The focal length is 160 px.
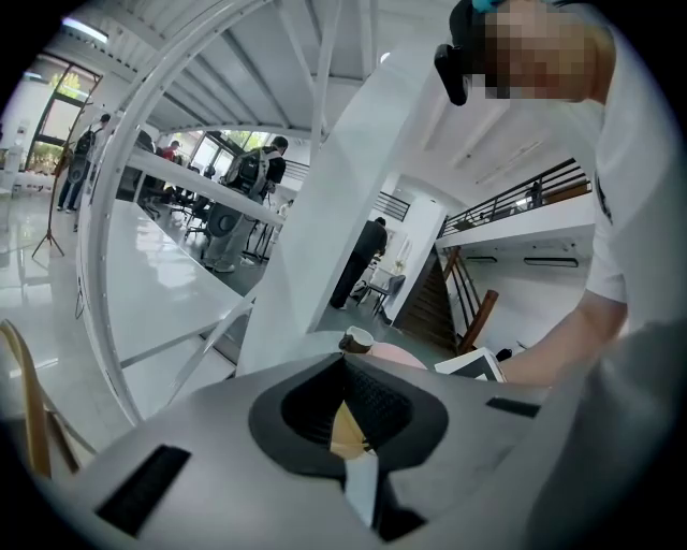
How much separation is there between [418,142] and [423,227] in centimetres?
418.0

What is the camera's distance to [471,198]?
4.42 metres

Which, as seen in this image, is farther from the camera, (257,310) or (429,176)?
(429,176)

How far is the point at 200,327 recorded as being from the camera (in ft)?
1.32

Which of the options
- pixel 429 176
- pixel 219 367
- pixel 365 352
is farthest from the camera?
pixel 429 176

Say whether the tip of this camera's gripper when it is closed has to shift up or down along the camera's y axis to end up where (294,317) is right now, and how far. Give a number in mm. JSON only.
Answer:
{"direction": "down", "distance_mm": 87}

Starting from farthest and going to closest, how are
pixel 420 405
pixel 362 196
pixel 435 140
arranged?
pixel 435 140
pixel 362 196
pixel 420 405

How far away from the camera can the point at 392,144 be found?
16.54 inches

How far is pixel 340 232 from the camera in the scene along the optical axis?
468 mm

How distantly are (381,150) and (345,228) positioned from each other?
0.28m

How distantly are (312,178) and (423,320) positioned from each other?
3.00 meters

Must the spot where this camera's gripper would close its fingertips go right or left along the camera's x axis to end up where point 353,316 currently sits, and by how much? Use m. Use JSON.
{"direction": "right", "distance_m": 0.131}

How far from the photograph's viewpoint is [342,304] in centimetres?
242.3

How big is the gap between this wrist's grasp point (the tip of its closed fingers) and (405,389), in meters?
0.06

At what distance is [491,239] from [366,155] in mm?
3606

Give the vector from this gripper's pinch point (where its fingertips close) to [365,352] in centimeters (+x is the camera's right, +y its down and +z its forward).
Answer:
(6.4, 20.8, 39.9)

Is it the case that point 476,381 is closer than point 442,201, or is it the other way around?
point 476,381

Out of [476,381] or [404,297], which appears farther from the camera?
[404,297]

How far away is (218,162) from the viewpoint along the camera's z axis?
3.36 metres

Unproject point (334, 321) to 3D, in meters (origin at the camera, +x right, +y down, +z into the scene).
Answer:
(-0.113, 0.556, 1.871)

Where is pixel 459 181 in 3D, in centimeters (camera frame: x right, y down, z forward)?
(396.1, -320.8, 439.1)

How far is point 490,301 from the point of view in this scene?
2102 millimetres

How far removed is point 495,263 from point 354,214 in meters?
4.48

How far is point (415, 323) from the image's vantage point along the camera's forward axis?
267.2 cm

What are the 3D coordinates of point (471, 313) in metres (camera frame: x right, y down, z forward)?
(2.431, 0.731, 2.580)

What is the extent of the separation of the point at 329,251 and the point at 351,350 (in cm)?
32.2

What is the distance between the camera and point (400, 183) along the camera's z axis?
5.18 m
